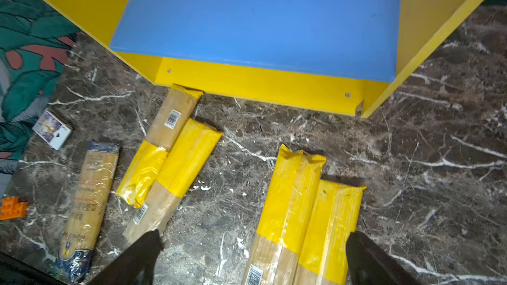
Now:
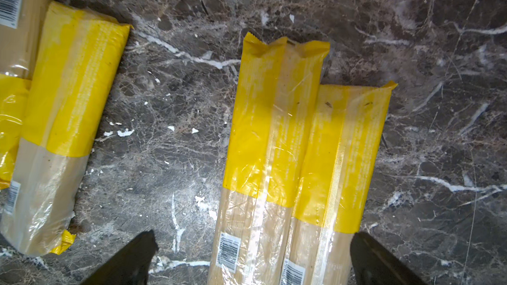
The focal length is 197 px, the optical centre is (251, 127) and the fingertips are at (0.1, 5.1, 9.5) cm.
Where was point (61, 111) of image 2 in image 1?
[181, 171]
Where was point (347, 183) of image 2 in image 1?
[334, 244]
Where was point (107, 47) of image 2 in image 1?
[210, 142]
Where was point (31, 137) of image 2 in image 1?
[162, 182]
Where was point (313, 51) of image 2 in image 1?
[316, 160]
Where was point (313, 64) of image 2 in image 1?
[315, 167]
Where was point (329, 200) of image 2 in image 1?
[323, 254]
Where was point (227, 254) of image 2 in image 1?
[252, 281]
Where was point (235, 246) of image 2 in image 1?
[258, 276]
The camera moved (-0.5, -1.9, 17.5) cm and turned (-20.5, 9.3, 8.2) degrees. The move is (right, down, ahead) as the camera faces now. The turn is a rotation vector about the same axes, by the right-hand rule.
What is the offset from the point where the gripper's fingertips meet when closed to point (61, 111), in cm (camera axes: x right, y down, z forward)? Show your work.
In image 1: (181, 171)
Lens distortion: small
Without the rotation = (181, 171) rotated by (20.5, -9.3, -8.2) degrees = (147, 113)
Disparity in x = 147 - 61 = 86 px
Pixels from centre = 147 - 251 = -104 px
Depth = (focal length × move right - pixels from centre × move ahead) / disparity = (197 × (-0.5) - (-104) × 17.5) / 86 = (-98.5 - (-1820)) / 86 = 1721.5 / 86 = 20.0 cm
Right of the camera = (x - centre x) × depth / focal length = (61 - 251) × 20.0 / 197 = -19.3 cm
Down from the camera = (y - centre y) × depth / focal length = (111 - 127) × 20.0 / 197 = -1.6 cm
From the fingertips = (right, down, depth) - fingertips = (-19.3, -1.6, 20.0) - (0.1, 5.1, 9.5) = (-19.4, -6.7, 10.5) cm
Would the fingertips close on that exact spot? no
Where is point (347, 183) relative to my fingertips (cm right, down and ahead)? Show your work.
In image 1: (334, 244)
Lens distortion: small
Without the rotation = (334, 244) rotated by (20.5, -9.3, -8.2) degrees = (300, 151)
Disparity in x = 300 - 347 = -47 px
Pixels from centre = 300 - 251 = 49 px
Depth = (focal length × move right - pixels from centre × move ahead) / disparity = (197 × (-0.5) - 49 × 17.5) / (-47) = (-98.5 - 857.5) / (-47) = -956 / (-47) = 20.3 cm
Right of the camera ≈ 9.9 cm
Down from the camera ≈ 5.3 cm
From the fingertips = (right, down, depth) - fingertips = (9.9, 5.3, 20.3) - (0.1, 5.1, 9.5) = (9.8, 0.2, 10.8) cm
Would the fingertips close on that exact spot? no
